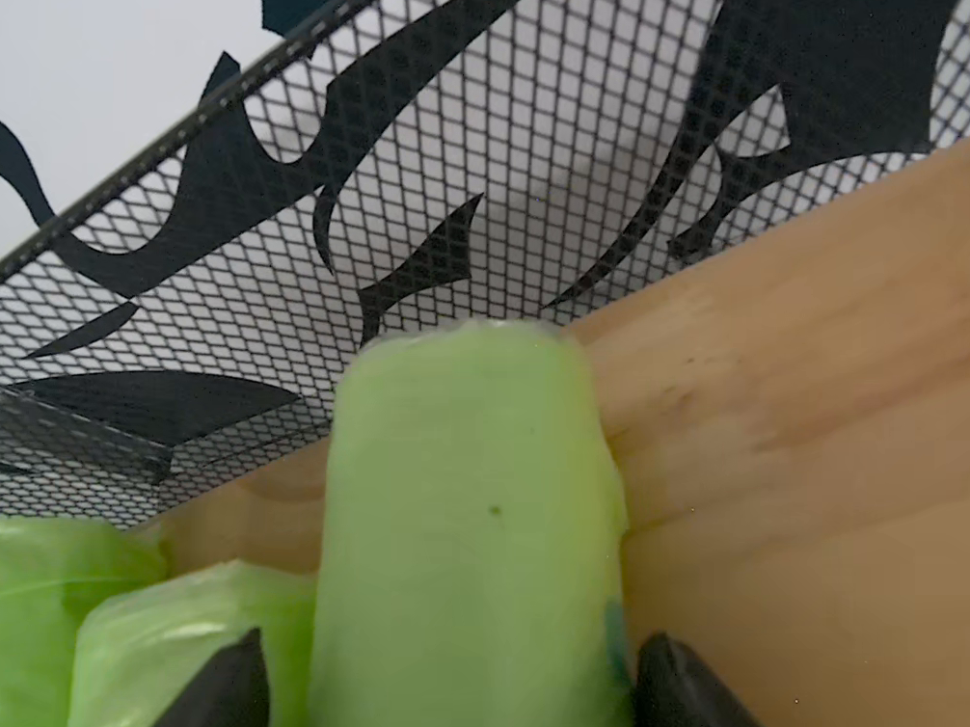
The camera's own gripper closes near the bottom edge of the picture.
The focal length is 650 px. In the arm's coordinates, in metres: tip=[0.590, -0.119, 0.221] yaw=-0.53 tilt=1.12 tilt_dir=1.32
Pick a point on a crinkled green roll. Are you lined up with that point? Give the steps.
Crinkled green roll: pixel (148, 639)
Spot straight below the gripper: (439, 684)
Offset right in the image ≈ -0.046 m
Offset up in the image ≈ 0.008 m
Image right, in the arm's axes = (cos(yaw), sin(yaw)) = (cos(-0.53), sin(-0.53)) = (0.863, -0.506)
Image up, in the arm's axes = (-sin(yaw), cos(yaw)) = (0.506, 0.863)
Move = offset right × image right + offset up × image up = -0.046 × (0.863, -0.506) + 0.008 × (0.506, 0.863) = (-0.036, 0.030) m
Target = tip + move = (0.590, -0.119) + (-0.036, 0.030) = (0.554, -0.089) m
Length of the move = √((-0.036)² + 0.030²) = 0.047 m
Lined up (within 0.02 m)? 0.047 ≥ 0.02, so no
